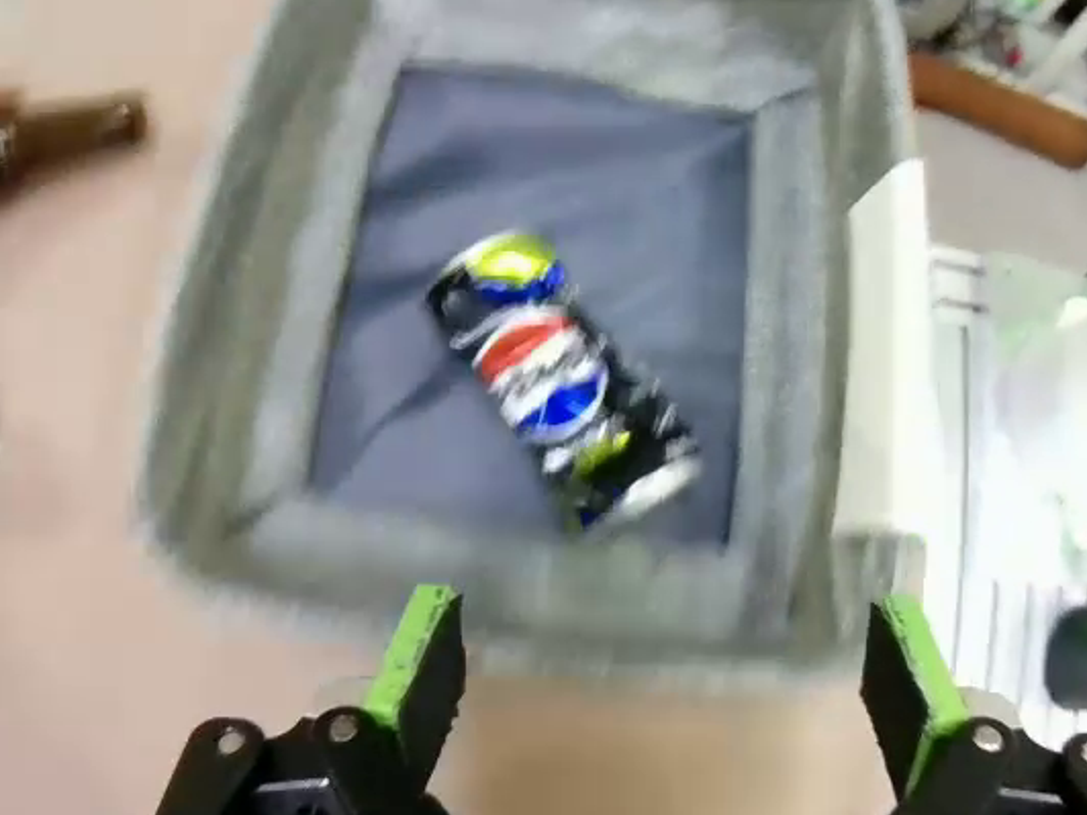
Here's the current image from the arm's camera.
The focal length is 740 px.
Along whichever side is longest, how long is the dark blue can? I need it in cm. 10.8 cm, roughly.
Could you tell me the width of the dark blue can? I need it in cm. Close to 4.7 cm.
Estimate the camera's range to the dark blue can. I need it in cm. Maybe 24.9 cm.
